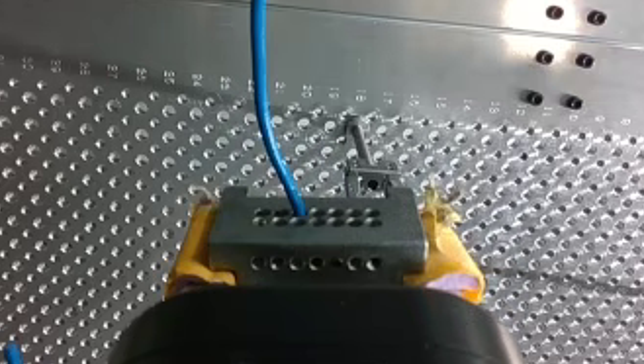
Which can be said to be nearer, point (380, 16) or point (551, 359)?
point (380, 16)

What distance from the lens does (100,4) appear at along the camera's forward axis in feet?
1.424

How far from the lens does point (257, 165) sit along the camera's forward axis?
0.477 metres

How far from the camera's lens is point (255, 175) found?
1.574 feet

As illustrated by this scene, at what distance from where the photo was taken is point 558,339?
53.4 cm

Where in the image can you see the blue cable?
(263, 75)

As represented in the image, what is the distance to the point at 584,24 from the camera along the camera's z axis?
1.445ft

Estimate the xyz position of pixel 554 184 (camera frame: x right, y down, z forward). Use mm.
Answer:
(190, 3, 483)

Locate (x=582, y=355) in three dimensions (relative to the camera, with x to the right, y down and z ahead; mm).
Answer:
(239, 159, 539)

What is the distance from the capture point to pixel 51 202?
487 mm

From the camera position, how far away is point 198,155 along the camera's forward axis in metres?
0.473

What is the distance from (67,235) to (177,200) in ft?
0.326

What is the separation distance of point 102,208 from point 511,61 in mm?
346

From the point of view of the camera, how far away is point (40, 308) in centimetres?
52.2

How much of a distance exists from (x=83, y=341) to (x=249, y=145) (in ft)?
0.796

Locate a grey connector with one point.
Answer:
(312,233)

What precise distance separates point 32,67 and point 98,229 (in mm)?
138
